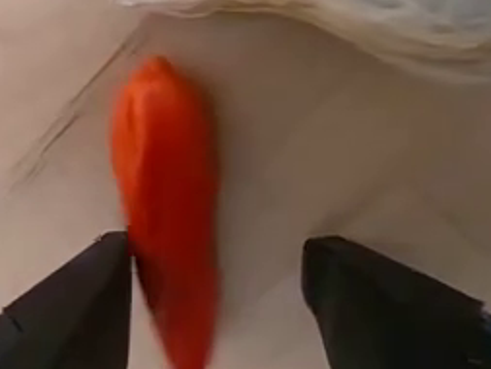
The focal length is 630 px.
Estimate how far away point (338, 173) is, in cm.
9.9
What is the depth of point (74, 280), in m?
0.09
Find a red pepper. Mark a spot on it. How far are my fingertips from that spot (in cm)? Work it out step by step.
Where the fingertips would meet: at (226, 271), depth ≈ 11.0 cm
Red pepper: at (171, 210), depth ≈ 10.1 cm
Forward = object depth - fingertip depth = 10.1 - 11.0 = -0.9 cm
Right of the fingertips ≈ -1.0 cm
Down from the fingertips ≈ -1.1 cm
Total distance = sqrt(forward^2 + right^2 + down^2) = sqrt((-0.9)^2 + (-1.0)^2 + (-1.1)^2) = 1.7 cm
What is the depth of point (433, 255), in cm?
10.1
